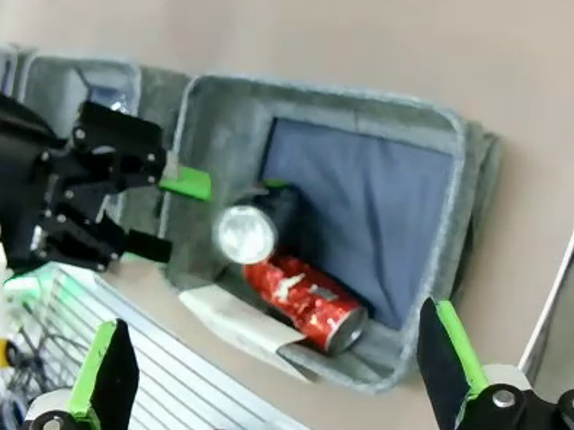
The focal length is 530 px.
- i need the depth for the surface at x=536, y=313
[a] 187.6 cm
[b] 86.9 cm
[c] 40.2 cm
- c
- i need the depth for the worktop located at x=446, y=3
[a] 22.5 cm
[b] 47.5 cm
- b
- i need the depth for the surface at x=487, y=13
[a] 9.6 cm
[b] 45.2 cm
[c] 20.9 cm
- b
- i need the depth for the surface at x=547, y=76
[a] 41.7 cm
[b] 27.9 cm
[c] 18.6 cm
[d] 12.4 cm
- a
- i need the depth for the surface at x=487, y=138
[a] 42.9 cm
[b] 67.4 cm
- a
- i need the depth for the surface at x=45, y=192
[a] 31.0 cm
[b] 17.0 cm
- a
